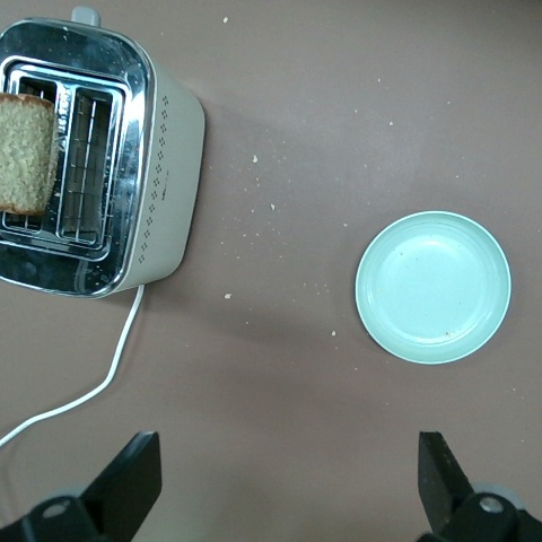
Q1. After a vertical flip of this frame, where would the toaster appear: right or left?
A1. left

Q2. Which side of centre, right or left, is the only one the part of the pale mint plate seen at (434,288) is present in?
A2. right

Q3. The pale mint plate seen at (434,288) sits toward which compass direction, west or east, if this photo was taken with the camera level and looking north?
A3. east

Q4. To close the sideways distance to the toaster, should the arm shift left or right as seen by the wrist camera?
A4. left

